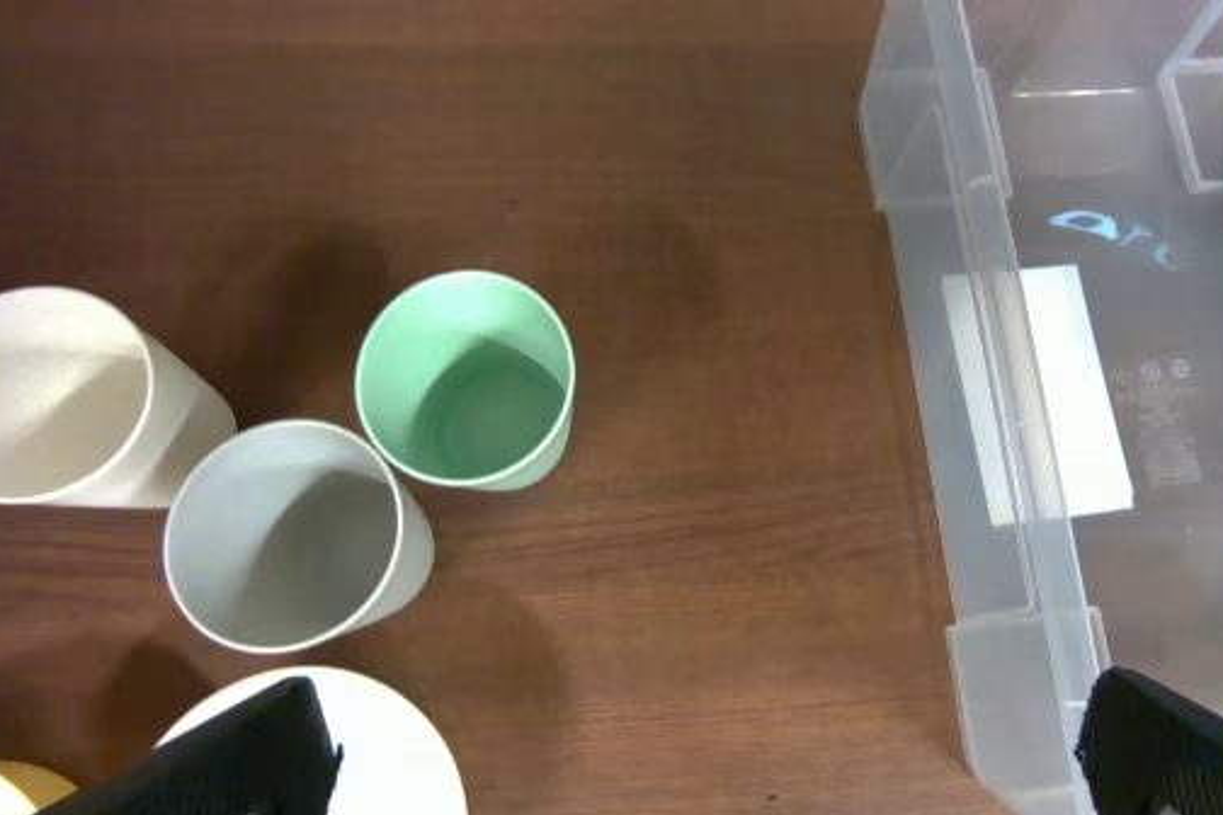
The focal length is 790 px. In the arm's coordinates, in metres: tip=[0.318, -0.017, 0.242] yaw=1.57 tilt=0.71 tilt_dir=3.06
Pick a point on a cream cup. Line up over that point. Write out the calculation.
Cream cup: pixel (47, 396)
Where the gripper would land: (672, 664)
Offset right in the image: about -0.246 m
Offset up in the image: about 0.098 m
Image right, in the arm's axes = (cos(yaw), sin(yaw)) = (cos(1.57), sin(1.57)) = (0.001, 1.000)
Image up, in the arm's axes = (-sin(yaw), cos(yaw)) = (-1.000, 0.001)
Move = offset right * image right + offset up * image up = -0.246 * (0.001, 1.000) + 0.098 * (-1.000, 0.001) = (-0.098, -0.246) m
Target = tip + move = (0.318, -0.017) + (-0.098, -0.246) = (0.220, -0.263) m
Distance to move = sqrt((-0.098)^2 + (-0.246)^2) = 0.265 m
Lined up to begin with (within 0.02 m)? 0.265 >= 0.02, so no
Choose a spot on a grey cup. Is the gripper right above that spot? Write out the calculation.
Grey cup: pixel (294, 534)
Where the gripper would land: (672, 664)
Offset right in the image: about -0.159 m
Offset up in the image: about 0.050 m
Image right, in the arm's axes = (cos(yaw), sin(yaw)) = (cos(1.57), sin(1.57)) = (0.001, 1.000)
Image up, in the arm's axes = (-sin(yaw), cos(yaw)) = (-1.000, 0.001)
Move = offset right * image right + offset up * image up = -0.159 * (0.001, 1.000) + 0.050 * (-1.000, 0.001) = (-0.050, -0.159) m
Target = tip + move = (0.318, -0.017) + (-0.050, -0.159) = (0.268, -0.176) m
Distance to move = sqrt((-0.050)^2 + (-0.159)^2) = 0.167 m
Lined up (within 0.02 m)? 0.167 >= 0.02, so no
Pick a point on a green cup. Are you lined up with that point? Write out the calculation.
Green cup: pixel (464, 384)
Where the gripper would land: (672, 664)
Offset right in the image: about -0.096 m
Offset up in the image: about 0.120 m
Image right, in the arm's axes = (cos(yaw), sin(yaw)) = (cos(1.57), sin(1.57)) = (0.001, 1.000)
Image up, in the arm's axes = (-sin(yaw), cos(yaw)) = (-1.000, 0.001)
Move = offset right * image right + offset up * image up = -0.096 * (0.001, 1.000) + 0.120 * (-1.000, 0.001) = (-0.120, -0.096) m
Target = tip + move = (0.318, -0.017) + (-0.120, -0.096) = (0.198, -0.113) m
Distance to move = sqrt((-0.120)^2 + (-0.096)^2) = 0.154 m
Lined up (within 0.02 m)? 0.154 >= 0.02, so no
